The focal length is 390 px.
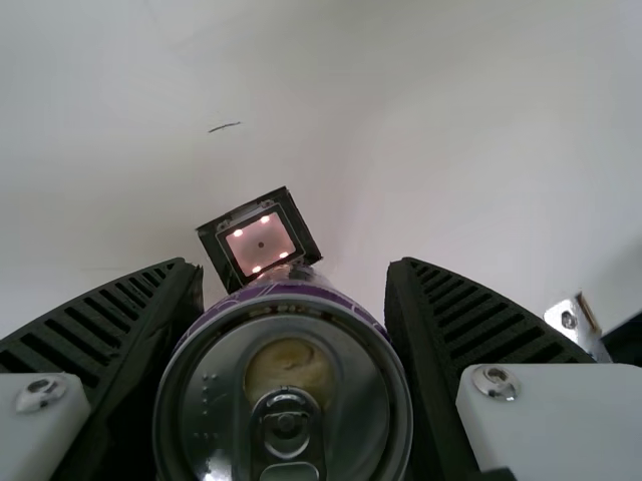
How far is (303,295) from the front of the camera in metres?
0.092

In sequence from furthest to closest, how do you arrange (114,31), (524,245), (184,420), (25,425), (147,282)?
(524,245) → (114,31) → (147,282) → (184,420) → (25,425)

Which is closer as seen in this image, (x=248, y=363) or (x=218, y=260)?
(x=248, y=363)

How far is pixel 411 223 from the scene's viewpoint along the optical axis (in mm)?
293

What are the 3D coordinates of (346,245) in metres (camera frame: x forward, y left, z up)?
(0.286, -0.019, -0.008)

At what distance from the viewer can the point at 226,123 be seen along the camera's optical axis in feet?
0.911

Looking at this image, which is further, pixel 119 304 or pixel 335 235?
pixel 335 235

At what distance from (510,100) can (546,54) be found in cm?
5.1

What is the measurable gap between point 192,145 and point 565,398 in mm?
263

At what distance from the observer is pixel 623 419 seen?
2.35 inches

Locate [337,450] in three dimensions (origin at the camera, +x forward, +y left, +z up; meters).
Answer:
(0.087, -0.004, -0.049)

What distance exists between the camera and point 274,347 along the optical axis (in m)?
0.091

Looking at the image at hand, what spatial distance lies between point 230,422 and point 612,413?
2.82 inches

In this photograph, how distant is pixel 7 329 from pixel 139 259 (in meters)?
0.095

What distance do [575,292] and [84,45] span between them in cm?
40.8

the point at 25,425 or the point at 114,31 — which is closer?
the point at 25,425

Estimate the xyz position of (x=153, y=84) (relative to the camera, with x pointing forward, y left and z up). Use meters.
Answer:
(0.272, 0.117, 0.105)

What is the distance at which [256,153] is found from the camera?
0.918ft

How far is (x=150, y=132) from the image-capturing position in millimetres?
271

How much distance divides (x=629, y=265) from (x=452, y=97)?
199mm

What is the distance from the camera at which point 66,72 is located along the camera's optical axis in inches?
10.44

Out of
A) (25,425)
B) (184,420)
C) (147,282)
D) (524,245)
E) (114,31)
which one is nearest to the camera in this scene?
(25,425)

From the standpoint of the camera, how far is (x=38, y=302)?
0.847 feet
